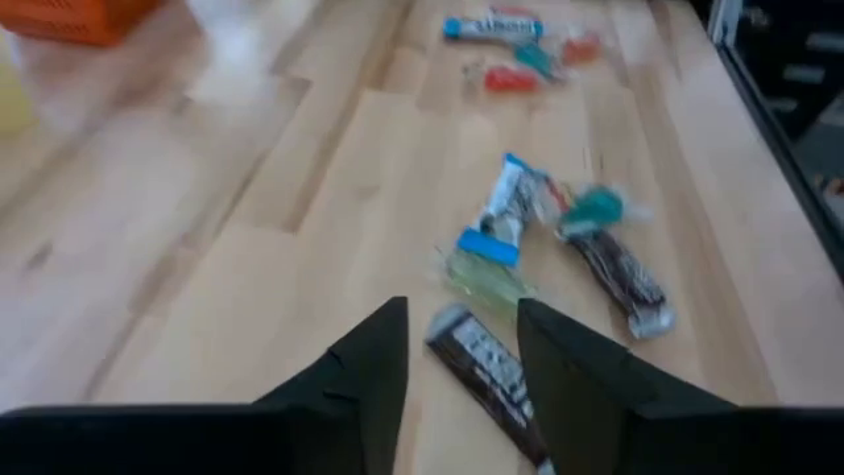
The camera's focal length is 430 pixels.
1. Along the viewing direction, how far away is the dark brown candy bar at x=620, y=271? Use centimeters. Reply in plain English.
The z-distance from the camera to the dark brown candy bar at x=620, y=271 is 23.1cm.
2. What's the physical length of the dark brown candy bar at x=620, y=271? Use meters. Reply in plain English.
The span of the dark brown candy bar at x=620, y=271 along its longest direction is 0.065m.
